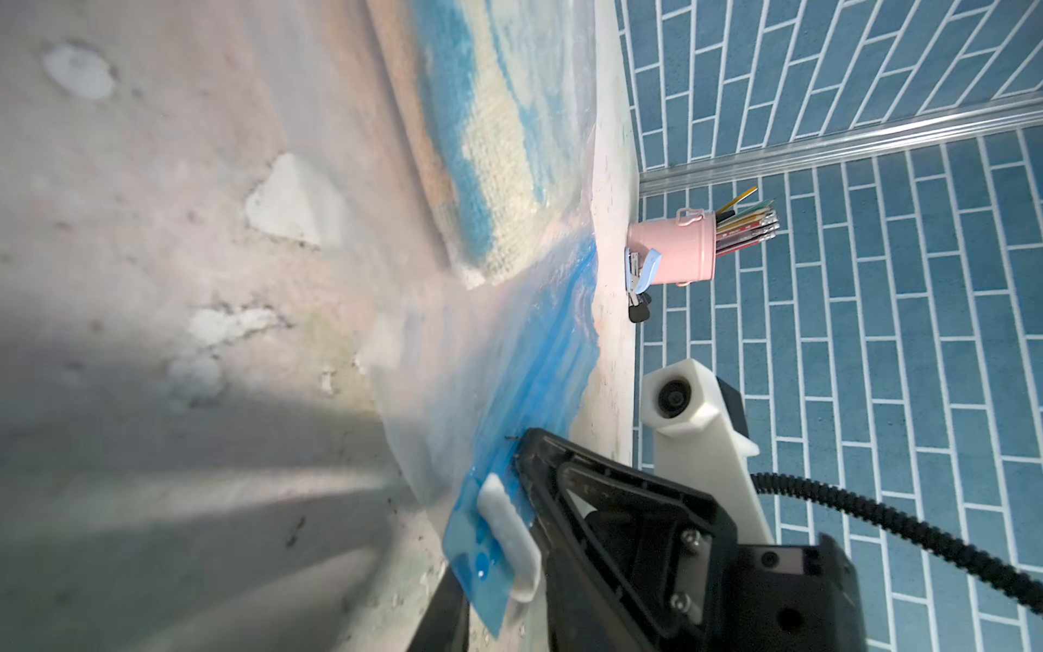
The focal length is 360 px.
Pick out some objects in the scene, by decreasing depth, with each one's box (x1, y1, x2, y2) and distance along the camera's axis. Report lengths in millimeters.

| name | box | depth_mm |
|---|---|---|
| pink bucket | [627, 208, 716, 285] | 505 |
| light blue clip | [634, 249, 662, 294] | 505 |

